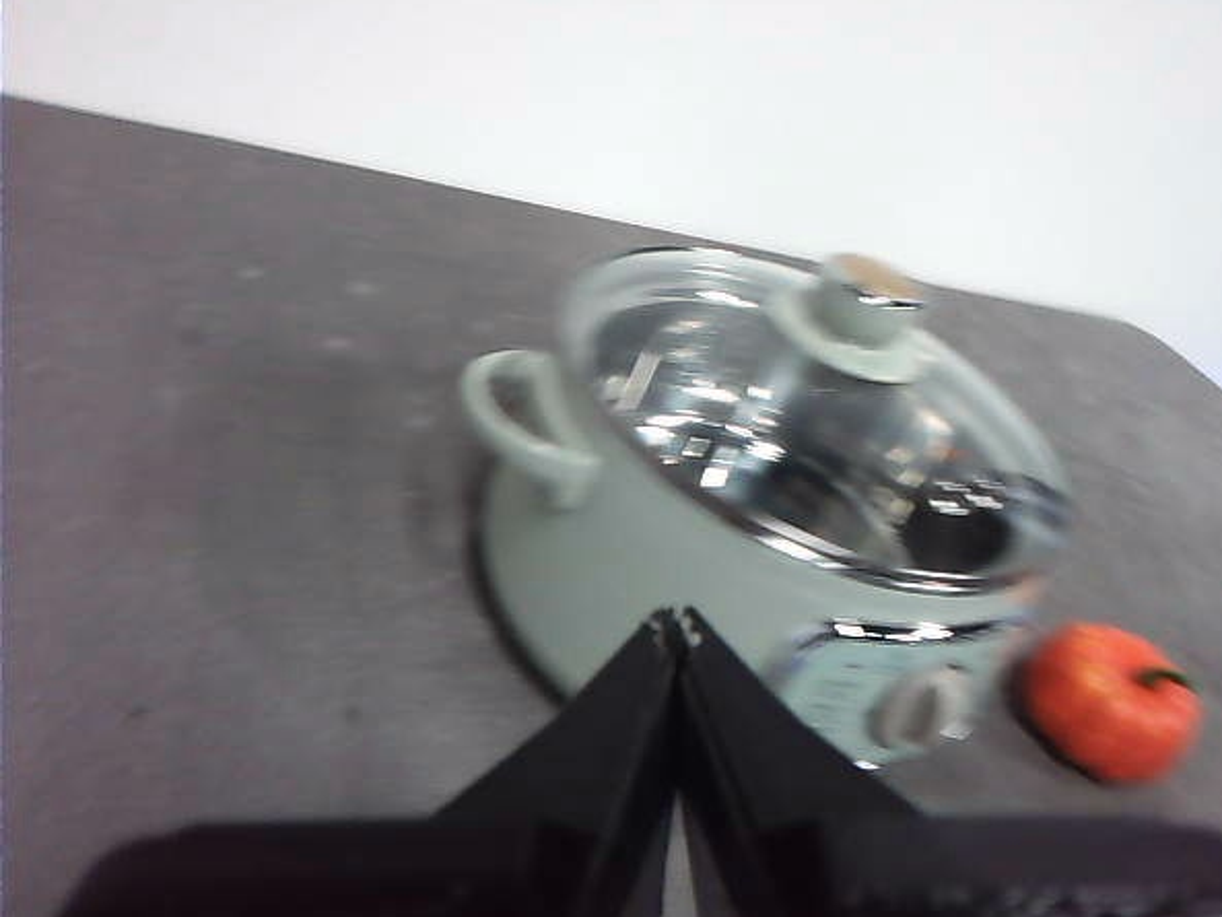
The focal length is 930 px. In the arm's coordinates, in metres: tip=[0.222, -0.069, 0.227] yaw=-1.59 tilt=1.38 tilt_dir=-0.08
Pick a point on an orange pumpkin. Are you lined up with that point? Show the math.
Orange pumpkin: pixel (1105, 695)
Where the gripper would land if lowered straight down: below the image
Gap right in the image: about 0.282 m
Gap up in the image: about 0.230 m
Image right, in the arm's axes = (cos(yaw), sin(yaw)) = (cos(-1.59), sin(-1.59)) = (-0.019, -1.000)
Image up, in the arm's axes = (-sin(yaw), cos(yaw)) = (1.000, -0.019)
Move = gap right * image right + gap up * image up = 0.282 * (-0.019, -1.000) + 0.230 * (1.000, -0.019) = (0.225, -0.286) m
New position = tip + move = (0.222, -0.069) + (0.225, -0.286) = (0.447, -0.355) m
Distance to move = sqrt(0.225^2 + (-0.286)^2) = 0.364 m
Lined up (within 0.02 m)? 0.364 >= 0.02, so no
